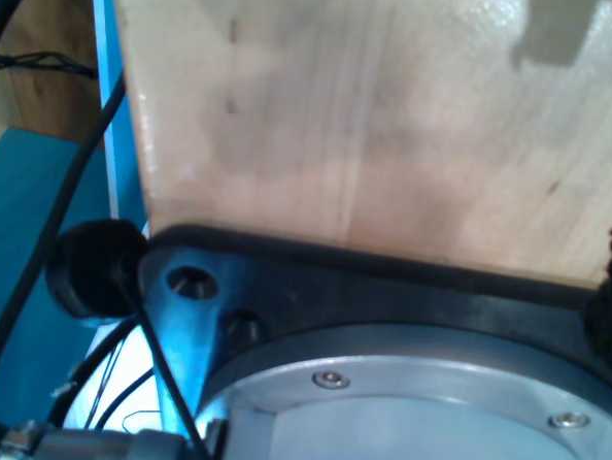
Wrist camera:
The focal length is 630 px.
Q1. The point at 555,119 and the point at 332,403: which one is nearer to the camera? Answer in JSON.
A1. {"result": "point at 555,119"}

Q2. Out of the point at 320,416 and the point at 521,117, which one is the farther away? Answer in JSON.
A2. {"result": "point at 320,416"}

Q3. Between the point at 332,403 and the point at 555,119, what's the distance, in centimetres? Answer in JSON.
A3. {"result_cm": 7.7}

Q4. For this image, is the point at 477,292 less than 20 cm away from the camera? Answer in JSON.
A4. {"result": true}

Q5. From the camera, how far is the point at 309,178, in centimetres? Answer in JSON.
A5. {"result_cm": 12.5}

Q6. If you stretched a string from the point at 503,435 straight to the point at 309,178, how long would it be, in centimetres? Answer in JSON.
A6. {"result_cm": 7.0}

